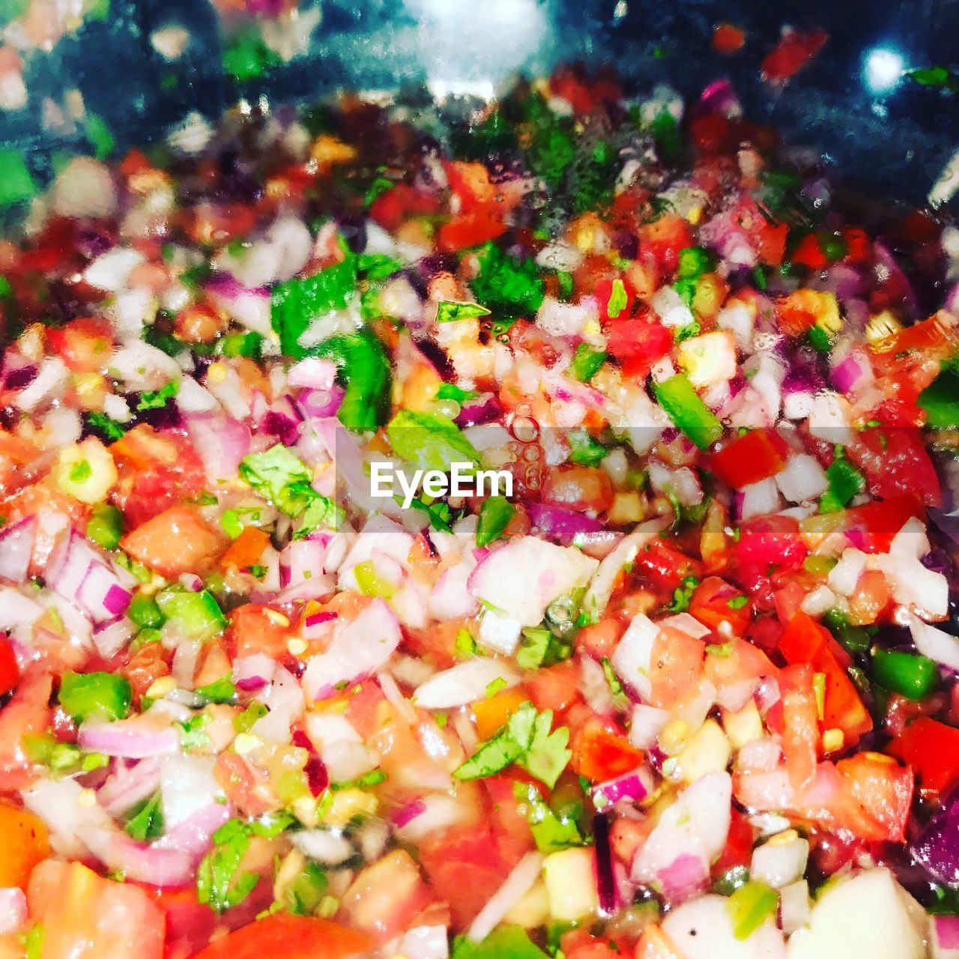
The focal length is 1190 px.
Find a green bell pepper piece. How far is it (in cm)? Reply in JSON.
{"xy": [360, 377], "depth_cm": 19.8}
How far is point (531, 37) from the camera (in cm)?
22.9
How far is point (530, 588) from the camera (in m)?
0.171
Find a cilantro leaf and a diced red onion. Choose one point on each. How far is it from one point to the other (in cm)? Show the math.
Cilantro leaf: pixel (523, 748), depth: about 16.1 cm
Diced red onion: pixel (604, 865), depth: about 15.4 cm
Offset in the image plane: about 1.7 cm
Depth offset = 16.1 - 15.4 = 0.7 cm
Distance = sqrt(offset in the image plane^2 + depth offset^2) = sqrt(1.7^2 + 0.7^2) = 1.8 cm
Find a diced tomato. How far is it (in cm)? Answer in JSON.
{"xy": [833, 673], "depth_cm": 16.1}
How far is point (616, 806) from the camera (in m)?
0.159
